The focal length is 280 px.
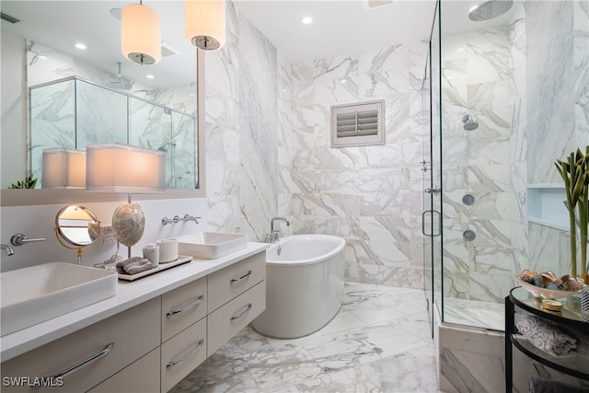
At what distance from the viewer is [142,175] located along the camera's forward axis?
4.03 feet

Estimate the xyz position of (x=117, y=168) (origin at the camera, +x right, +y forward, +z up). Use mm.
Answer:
(-720, 1146, 112)

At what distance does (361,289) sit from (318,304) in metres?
1.09

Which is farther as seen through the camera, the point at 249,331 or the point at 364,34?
the point at 364,34

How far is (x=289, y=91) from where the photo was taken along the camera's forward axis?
362 centimetres

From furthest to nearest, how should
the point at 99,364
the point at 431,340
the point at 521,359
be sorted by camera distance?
the point at 431,340, the point at 521,359, the point at 99,364

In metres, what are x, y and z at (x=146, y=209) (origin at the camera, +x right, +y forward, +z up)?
(-0.86, 1.64, -0.08)

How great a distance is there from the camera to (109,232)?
4.59 feet

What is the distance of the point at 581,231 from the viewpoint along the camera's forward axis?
1.27 metres

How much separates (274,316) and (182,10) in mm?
2246

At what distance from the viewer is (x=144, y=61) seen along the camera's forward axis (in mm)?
1621

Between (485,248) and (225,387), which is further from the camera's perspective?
(485,248)

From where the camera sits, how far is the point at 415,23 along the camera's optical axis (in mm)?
2814

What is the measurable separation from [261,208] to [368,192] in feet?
4.27

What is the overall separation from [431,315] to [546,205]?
1159 mm

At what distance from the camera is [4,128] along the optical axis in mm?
1040

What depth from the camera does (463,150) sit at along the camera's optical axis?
79.0 inches

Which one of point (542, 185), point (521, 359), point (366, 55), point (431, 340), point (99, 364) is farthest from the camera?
point (366, 55)

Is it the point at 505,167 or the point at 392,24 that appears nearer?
the point at 505,167

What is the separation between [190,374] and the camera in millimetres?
1743

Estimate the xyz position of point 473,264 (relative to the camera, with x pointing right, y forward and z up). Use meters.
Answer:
(1.27, 1.99, -0.48)

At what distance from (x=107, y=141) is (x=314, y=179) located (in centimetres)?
250

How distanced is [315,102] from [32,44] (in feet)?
9.44
